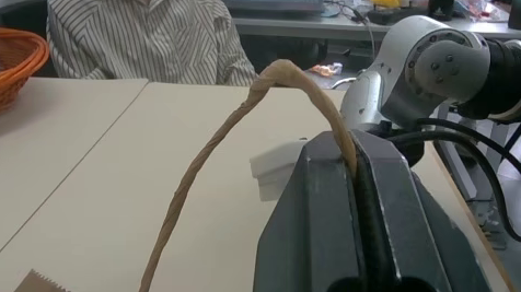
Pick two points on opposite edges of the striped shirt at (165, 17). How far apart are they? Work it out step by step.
Actual size ≈ 41.5 cm
Edge pixels: (48, 12), (231, 21)
Apparent size = sqrt((231 - 48)^2 + (21 - 12)^2) = 183 px
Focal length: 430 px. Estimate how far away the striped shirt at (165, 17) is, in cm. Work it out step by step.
Depth = focal length * actual size / apparent size = 430 * 41.5 / 183 = 97.5 cm
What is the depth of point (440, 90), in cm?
32.4
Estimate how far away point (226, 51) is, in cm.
110.2
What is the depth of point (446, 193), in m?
0.445
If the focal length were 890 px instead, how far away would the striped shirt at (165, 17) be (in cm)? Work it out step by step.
Depth = focal length * actual size / apparent size = 890 * 41.5 / 183 = 201.8 cm
